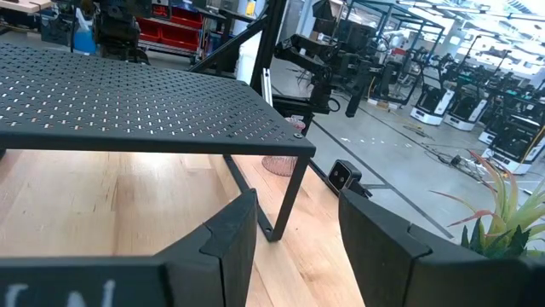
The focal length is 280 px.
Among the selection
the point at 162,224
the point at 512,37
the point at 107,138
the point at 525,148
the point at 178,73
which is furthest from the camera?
the point at 512,37

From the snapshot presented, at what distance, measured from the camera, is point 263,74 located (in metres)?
0.768

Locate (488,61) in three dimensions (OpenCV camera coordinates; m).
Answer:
(3.061, -1.347, 3.905)

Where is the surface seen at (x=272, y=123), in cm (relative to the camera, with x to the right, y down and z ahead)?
(-0.2, -3.6, 30.3)

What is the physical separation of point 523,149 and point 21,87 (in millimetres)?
4649

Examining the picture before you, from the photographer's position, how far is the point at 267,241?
1.105 feet

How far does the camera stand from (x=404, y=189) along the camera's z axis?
2596 millimetres

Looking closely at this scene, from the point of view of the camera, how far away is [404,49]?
13.608 feet

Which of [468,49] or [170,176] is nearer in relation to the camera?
[170,176]

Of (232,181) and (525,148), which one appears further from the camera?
(525,148)

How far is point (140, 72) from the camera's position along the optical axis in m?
0.337

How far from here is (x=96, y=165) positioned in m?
0.372

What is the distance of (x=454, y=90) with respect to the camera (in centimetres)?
416.4

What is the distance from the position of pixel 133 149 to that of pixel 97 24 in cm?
51.7

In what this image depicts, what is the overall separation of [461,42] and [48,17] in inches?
189.73

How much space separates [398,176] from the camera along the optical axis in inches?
111.69

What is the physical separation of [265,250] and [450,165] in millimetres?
3915

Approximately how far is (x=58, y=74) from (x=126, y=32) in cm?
40.0

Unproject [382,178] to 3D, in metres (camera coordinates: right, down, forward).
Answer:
(1.056, 0.222, 2.691)

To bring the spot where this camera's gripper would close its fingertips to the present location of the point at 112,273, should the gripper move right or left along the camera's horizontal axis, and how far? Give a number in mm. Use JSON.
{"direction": "left", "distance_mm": 31}

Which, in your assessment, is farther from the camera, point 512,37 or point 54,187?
point 512,37

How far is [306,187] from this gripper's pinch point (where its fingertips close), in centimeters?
37.1

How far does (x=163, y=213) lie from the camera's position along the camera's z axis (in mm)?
330

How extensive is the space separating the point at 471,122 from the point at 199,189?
4.793 meters

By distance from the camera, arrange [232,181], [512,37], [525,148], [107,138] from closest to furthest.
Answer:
[107,138] < [232,181] < [525,148] < [512,37]

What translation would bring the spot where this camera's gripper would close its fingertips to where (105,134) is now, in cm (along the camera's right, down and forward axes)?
(-12.9, -3.4, 8.3)

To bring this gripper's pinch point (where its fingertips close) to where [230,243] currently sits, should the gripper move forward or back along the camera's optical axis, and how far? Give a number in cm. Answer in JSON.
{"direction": "back", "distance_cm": 4.5}
